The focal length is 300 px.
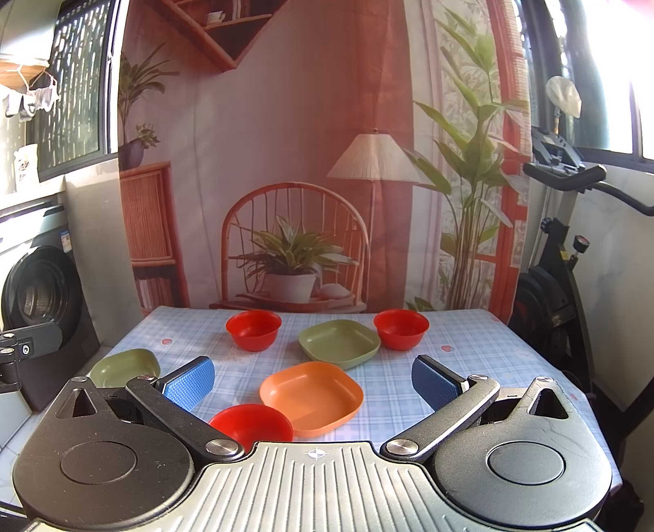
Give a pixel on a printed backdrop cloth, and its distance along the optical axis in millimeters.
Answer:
(307, 163), 740 millimeters

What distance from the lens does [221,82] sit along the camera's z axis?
658 mm

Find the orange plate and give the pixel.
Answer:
[312, 397]

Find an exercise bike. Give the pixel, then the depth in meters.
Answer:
(564, 262), 0.700 meters

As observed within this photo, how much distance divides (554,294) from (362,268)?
2.077 ft

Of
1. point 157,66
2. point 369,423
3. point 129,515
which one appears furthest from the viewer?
point 157,66

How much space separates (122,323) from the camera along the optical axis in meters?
1.402

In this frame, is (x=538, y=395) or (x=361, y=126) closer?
(x=538, y=395)

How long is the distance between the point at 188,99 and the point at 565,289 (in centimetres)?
122.9

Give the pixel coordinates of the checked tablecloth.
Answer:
(406, 382)

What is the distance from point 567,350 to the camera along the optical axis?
2.212 feet

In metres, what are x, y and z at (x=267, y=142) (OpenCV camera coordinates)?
(-0.119, -0.369, 0.721)

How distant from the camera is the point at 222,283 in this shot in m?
0.886

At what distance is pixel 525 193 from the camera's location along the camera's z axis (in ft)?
2.384

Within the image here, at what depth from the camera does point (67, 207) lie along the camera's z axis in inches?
45.53

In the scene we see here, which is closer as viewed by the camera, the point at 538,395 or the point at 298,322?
the point at 538,395

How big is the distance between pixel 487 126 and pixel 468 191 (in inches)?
8.01

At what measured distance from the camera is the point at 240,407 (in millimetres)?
399

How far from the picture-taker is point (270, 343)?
0.620 metres

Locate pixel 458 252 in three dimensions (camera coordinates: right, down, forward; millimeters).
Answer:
(418, -96, 812)

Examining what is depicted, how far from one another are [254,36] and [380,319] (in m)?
0.797
